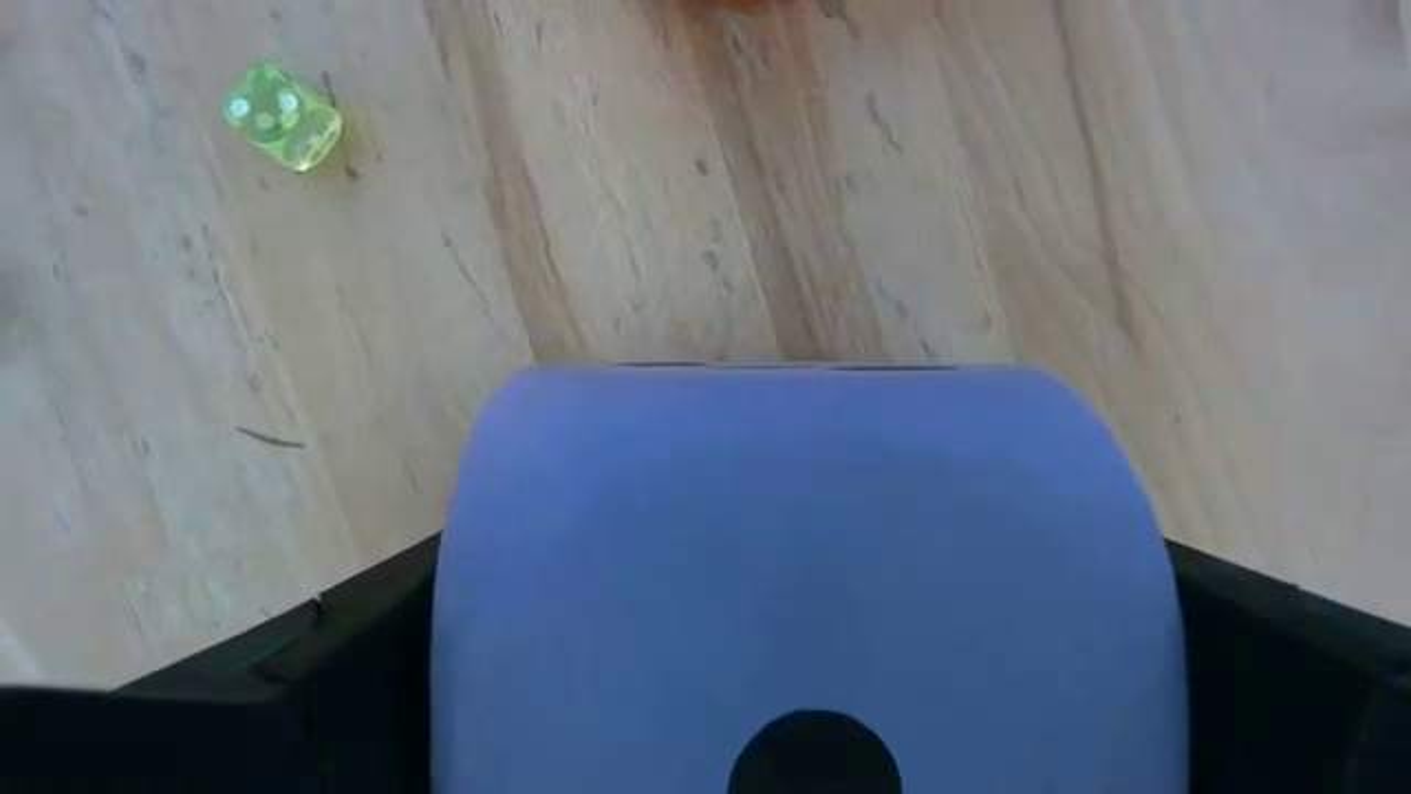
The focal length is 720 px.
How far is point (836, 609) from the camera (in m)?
0.065
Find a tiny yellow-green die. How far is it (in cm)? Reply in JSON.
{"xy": [283, 115], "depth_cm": 9.4}
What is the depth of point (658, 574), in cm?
6.5
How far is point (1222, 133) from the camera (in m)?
0.105
